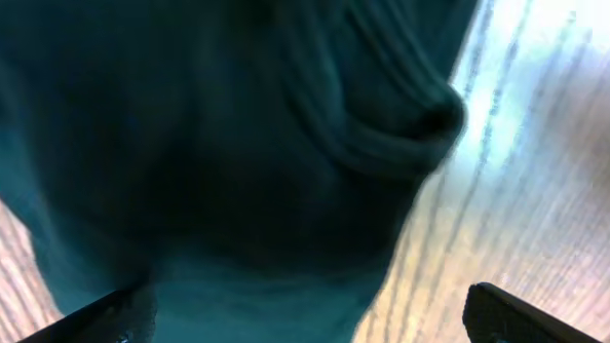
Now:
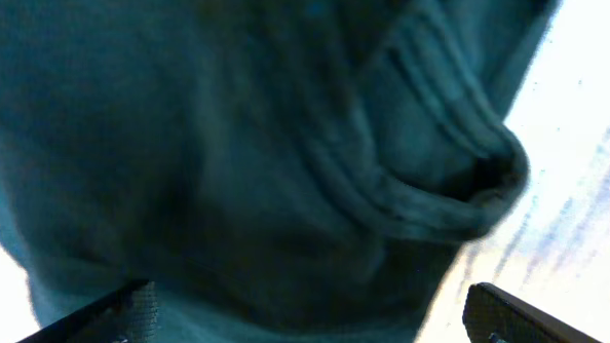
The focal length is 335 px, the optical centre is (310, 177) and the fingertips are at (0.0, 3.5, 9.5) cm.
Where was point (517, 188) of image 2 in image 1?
[456, 129]
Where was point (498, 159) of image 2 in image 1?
[440, 109]
